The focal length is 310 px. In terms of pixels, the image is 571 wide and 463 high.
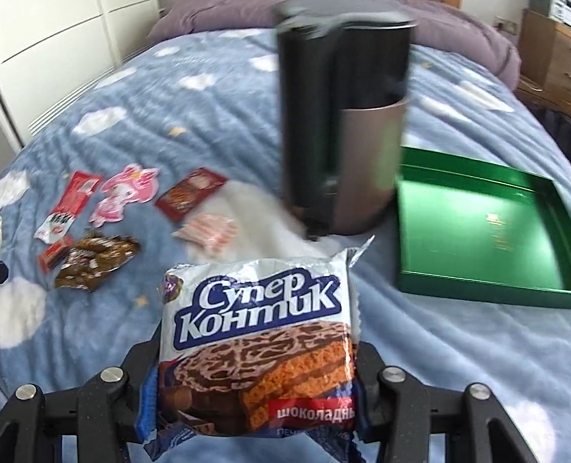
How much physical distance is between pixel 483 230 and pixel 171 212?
1.301ft

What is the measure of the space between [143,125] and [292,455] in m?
0.568

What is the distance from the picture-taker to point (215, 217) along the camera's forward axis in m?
0.353

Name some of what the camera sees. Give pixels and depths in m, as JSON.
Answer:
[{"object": "purple duvet", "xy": [236, 1], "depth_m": 1.060}, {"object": "open green box", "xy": [484, 231], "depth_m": 0.336}, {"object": "tall black-and-bronze canister", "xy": [344, 121], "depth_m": 0.240}]

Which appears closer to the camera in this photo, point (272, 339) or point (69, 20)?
point (272, 339)

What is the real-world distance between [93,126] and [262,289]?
66.3cm

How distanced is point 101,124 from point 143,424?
0.665 meters

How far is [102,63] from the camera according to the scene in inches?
44.87

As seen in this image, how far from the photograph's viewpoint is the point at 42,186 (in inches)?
16.77

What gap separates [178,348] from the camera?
80mm

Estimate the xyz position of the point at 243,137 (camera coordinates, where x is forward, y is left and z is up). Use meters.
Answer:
(0.456, 0.063, 0.145)

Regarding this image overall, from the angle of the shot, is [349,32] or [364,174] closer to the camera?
[349,32]

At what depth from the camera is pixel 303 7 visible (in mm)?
202

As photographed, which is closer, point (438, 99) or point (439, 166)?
point (439, 166)

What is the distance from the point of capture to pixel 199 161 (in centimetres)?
42.5

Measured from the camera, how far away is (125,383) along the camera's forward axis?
6.9cm

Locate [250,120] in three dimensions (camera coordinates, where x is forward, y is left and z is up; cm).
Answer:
(49.7, 5.6, 18.8)

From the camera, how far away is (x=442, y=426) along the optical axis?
0.066 meters
